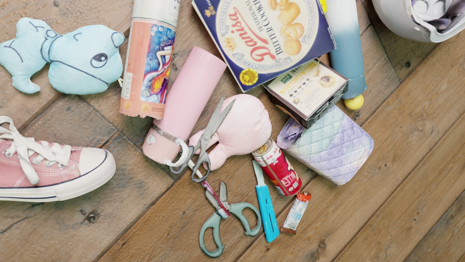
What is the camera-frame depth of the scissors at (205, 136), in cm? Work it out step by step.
Opposite edges: (235, 98), (177, 173)
Physical size parallel to the image plane ≈ 16.6 cm
Apparent size = √((235 - 177)² + (173 - 98)²) = 95 px
Focal length ≈ 330 px
Depth = focal length × physical size / apparent size = 330 × 16.6 / 95 = 57.7 cm
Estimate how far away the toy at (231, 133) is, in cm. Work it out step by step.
Opposite edges: (208, 155), (264, 106)
Physical size parallel to the image plane ≈ 13.9 cm
Apparent size = √((264 - 208)² + (155 - 106)²) = 74 px
Depth = focal length × physical size / apparent size = 330 × 13.9 / 74 = 62.0 cm
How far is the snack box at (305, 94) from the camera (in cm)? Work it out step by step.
Opposite edges: (280, 109), (327, 65)
Physical size parallel to the image plane ≈ 12.3 cm
Apparent size = √((327 - 280)² + (109 - 65)²) = 64 px
Depth = focal length × physical size / apparent size = 330 × 12.3 / 64 = 63.4 cm
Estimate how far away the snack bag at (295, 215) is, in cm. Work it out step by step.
Opposite edges: (304, 191), (287, 233)
Physical size parallel to the image plane ≈ 10.3 cm
Apparent size = √((304 - 287)² + (233 - 191)²) = 45 px
Depth = focal length × physical size / apparent size = 330 × 10.3 / 45 = 75.5 cm
